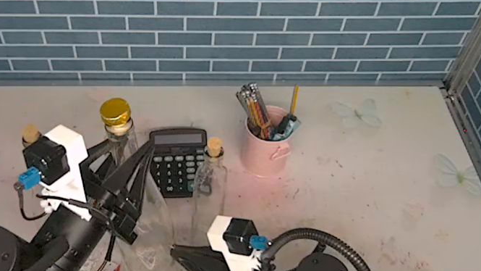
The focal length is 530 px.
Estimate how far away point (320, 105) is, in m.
1.20
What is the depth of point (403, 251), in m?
0.97
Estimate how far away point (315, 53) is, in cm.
121.0
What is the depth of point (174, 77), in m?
1.27
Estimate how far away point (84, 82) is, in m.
1.28
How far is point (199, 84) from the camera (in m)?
1.27
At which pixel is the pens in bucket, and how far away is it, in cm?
(249, 96), 97.0 cm
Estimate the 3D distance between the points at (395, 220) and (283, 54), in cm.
43.5
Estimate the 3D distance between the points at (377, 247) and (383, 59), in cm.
47.2
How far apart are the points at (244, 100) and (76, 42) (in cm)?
44.3
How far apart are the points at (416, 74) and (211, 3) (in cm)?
53.3
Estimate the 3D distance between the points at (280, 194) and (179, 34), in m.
0.41
